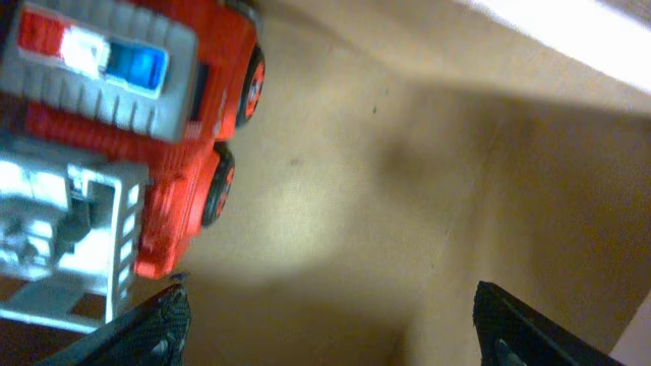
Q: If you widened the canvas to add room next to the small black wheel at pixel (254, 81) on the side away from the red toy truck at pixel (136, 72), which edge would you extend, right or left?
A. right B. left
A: A. right
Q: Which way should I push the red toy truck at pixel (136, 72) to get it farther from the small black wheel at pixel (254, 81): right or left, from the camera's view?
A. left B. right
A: A. left
